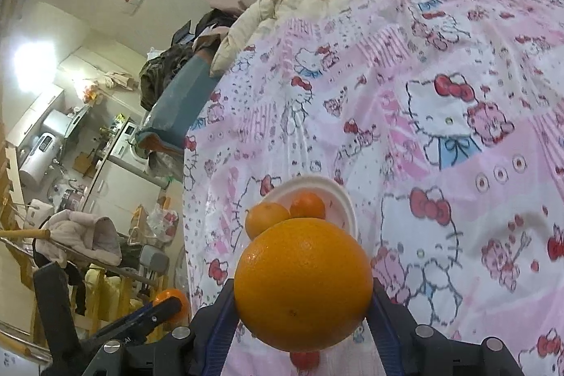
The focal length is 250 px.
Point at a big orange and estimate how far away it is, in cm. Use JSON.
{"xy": [304, 282], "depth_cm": 9.2}
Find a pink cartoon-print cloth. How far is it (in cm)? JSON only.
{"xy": [470, 97], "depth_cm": 21.8}
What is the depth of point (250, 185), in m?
0.432
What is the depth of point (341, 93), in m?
0.385
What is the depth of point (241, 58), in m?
0.602
